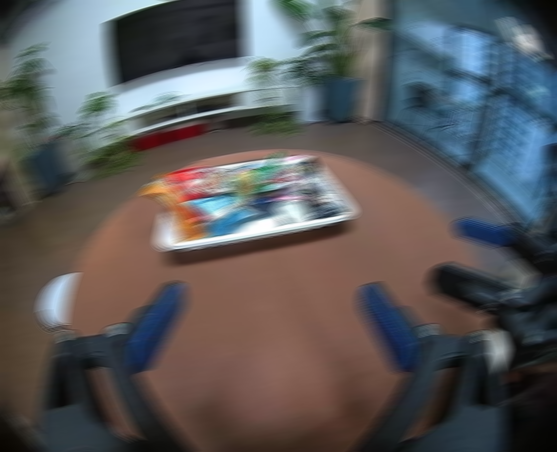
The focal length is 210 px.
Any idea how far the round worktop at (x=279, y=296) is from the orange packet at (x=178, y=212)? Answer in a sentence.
Taking depth into account, the round worktop at (x=279, y=296) and the orange packet at (x=178, y=212) are 8.7 inches apart.

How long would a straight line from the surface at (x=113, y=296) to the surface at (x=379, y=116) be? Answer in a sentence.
The segment joining the surface at (x=113, y=296) and the surface at (x=379, y=116) has a length of 134.1 inches.

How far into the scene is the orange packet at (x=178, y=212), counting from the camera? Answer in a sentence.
As far as I can tell, the orange packet at (x=178, y=212) is 13.9 inches from the camera.

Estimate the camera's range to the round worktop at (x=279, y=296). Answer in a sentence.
The distance from the camera to the round worktop at (x=279, y=296) is 12.0 inches.

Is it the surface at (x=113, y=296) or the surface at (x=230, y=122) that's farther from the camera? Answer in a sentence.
Between the surface at (x=230, y=122) and the surface at (x=113, y=296), the one that lies farther from the camera is the surface at (x=230, y=122).

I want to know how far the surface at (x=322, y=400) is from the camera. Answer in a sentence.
From the lens, the surface at (x=322, y=400) is about 7.7 inches away.

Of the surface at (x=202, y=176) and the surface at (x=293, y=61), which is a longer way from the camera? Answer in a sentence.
In terms of distance to the camera, between the surface at (x=202, y=176) and the surface at (x=293, y=61) the larger belongs to the surface at (x=293, y=61).

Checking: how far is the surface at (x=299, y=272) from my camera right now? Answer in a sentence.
The camera is separated from the surface at (x=299, y=272) by 13.2 inches.

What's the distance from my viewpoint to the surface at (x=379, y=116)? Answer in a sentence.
The image puts the surface at (x=379, y=116) at a depth of 101.7 inches.

